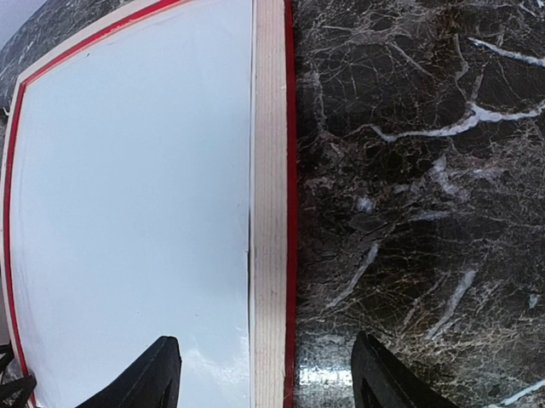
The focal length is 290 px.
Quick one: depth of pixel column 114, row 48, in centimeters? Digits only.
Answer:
20
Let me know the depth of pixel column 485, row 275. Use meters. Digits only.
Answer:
0.11
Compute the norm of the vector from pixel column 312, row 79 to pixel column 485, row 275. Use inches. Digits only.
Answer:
5
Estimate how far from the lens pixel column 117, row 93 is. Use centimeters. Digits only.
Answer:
19
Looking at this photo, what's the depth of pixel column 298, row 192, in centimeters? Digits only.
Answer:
15
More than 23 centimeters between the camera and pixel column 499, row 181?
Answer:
no
